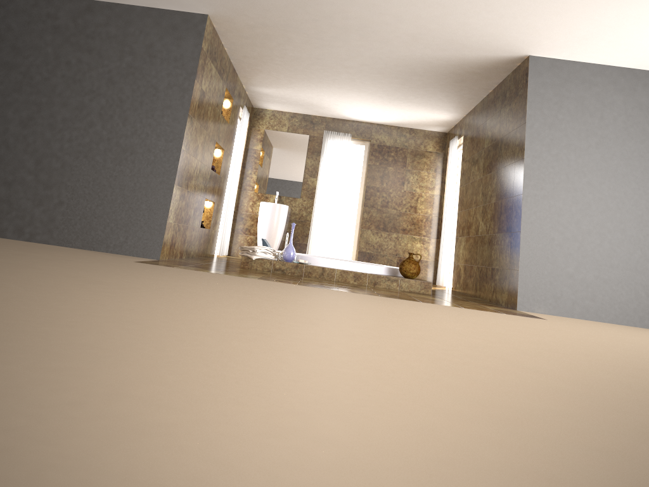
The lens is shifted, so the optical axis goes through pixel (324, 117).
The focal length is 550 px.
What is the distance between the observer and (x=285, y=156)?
30.2 feet

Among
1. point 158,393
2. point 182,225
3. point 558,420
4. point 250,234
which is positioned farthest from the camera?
point 250,234

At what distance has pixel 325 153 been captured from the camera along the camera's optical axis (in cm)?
921

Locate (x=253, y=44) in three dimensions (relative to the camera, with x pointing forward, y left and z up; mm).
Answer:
(6387, 824, 855)

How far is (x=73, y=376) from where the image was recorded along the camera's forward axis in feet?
3.45

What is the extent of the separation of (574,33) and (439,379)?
4266 mm

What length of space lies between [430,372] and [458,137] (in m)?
7.06

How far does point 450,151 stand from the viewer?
8672 millimetres

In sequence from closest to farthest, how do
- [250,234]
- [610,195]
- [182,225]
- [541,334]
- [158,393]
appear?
[158,393] < [541,334] < [610,195] < [182,225] < [250,234]

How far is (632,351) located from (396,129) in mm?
6550

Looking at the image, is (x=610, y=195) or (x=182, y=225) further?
(x=182, y=225)

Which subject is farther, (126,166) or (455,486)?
(126,166)

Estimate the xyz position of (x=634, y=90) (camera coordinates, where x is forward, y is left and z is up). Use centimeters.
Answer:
(552, -313, 27)

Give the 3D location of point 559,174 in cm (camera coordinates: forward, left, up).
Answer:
(532, -228, -56)

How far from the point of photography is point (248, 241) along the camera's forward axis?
8.89 meters

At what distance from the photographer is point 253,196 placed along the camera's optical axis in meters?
9.06

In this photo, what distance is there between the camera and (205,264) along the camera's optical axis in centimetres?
552

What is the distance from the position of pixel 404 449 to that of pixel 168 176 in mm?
4704

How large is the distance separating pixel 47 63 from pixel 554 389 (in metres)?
5.46

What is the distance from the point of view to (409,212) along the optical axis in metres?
9.01

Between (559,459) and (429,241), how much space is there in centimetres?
817

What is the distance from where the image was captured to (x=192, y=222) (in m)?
6.19

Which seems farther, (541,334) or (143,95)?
(143,95)
